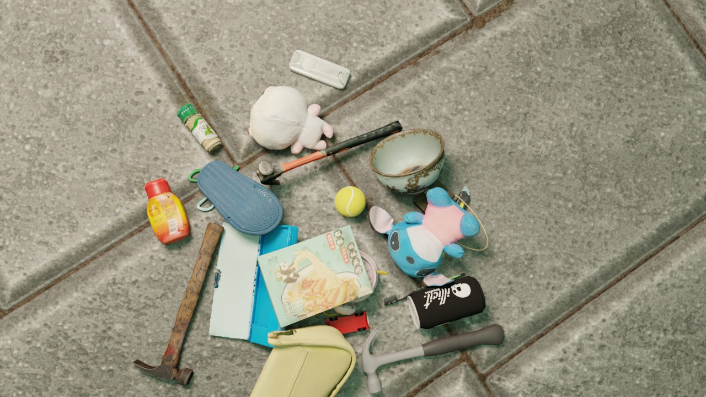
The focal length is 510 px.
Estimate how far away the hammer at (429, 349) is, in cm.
106.9
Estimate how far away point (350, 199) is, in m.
1.040
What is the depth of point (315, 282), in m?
0.971
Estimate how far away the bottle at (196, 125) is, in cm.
108.4
